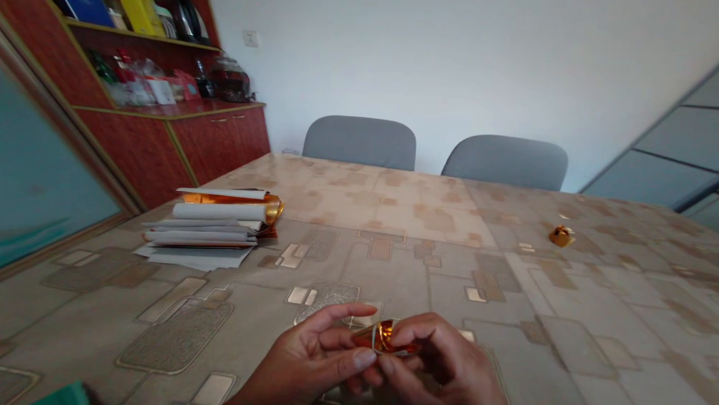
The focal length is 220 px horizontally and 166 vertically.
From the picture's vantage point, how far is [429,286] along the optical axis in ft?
1.047

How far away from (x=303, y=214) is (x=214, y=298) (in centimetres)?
22.3

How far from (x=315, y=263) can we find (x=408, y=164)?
0.626 meters

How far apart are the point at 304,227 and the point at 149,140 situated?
118.9 centimetres

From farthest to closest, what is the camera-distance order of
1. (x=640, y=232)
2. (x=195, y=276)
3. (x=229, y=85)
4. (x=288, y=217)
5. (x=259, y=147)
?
(x=259, y=147)
(x=229, y=85)
(x=640, y=232)
(x=288, y=217)
(x=195, y=276)

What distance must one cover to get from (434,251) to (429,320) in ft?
0.722

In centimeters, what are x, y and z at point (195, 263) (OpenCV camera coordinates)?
(-22.9, 11.5, 33.1)

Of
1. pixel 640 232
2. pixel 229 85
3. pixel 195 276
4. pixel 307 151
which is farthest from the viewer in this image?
pixel 229 85

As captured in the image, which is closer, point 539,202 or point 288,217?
point 288,217

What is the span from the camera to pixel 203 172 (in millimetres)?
1274

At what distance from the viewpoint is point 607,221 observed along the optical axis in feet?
1.775

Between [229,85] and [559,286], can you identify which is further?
[229,85]

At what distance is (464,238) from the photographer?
42.8 cm

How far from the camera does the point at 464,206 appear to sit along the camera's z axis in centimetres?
54.7

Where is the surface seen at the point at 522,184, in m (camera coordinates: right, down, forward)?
(0.549, -0.082, 0.721)

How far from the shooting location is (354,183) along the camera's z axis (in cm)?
61.1

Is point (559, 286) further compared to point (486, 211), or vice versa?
point (486, 211)

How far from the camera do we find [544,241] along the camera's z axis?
439 millimetres

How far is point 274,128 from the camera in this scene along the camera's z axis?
1.753 metres

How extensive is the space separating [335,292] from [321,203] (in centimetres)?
26.5

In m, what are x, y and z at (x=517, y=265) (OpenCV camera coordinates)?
(0.275, 0.145, 0.371)

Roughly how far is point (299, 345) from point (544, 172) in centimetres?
90.4

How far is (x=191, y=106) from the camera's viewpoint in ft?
4.694
